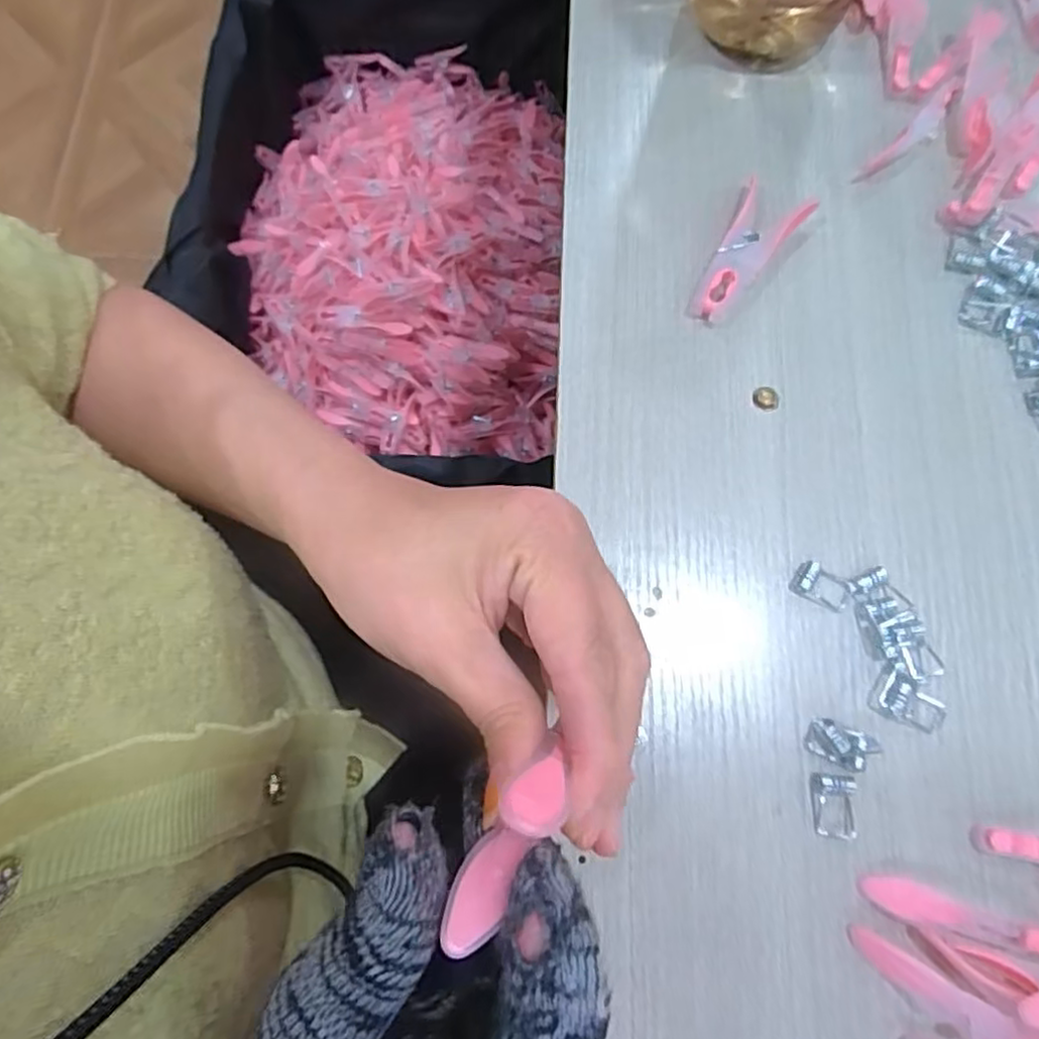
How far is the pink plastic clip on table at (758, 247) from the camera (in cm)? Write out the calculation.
Endpoints: (813, 199), (705, 322)
Actual size ≈ 7.8 cm
Size in the image = √((813 − 705)² + (322 − 199)²) = 164 px
Focal length ≈ 680 px
Depth = focal length × actual size ÷ size in the image = 680 × 7.8 ÷ 164 = 32.3 cm
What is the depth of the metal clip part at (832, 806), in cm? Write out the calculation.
Endpoints: (832, 774), (832, 838)
Actual size ≈ 2.5 cm
Size in the image = 838 − 774 = 64 px
Depth = focal length × actual size ÷ size in the image = 680 × 2.5 ÷ 64 = 26.6 cm
